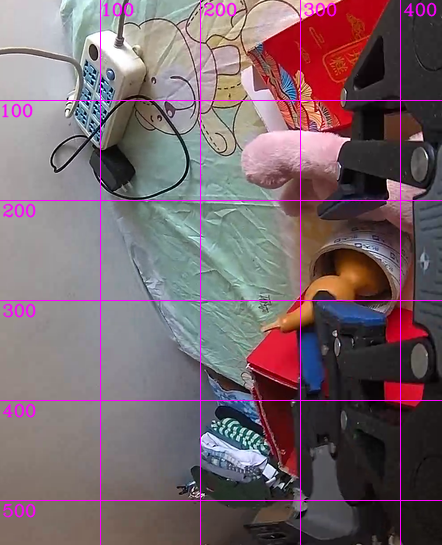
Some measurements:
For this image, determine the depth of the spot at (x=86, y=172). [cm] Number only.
50.7

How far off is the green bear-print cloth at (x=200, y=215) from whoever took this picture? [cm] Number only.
43.4

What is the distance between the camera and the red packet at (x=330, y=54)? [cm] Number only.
17.3

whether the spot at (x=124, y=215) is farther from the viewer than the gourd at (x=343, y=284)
Yes

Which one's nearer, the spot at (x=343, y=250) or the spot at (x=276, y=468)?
spot at (x=343, y=250)

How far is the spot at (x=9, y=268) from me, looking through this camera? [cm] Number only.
45.1

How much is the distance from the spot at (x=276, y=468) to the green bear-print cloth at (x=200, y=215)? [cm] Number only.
62.3

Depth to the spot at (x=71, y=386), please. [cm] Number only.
59.8

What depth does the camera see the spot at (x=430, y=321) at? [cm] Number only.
5.0

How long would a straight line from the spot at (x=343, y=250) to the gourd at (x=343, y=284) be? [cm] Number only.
3.1

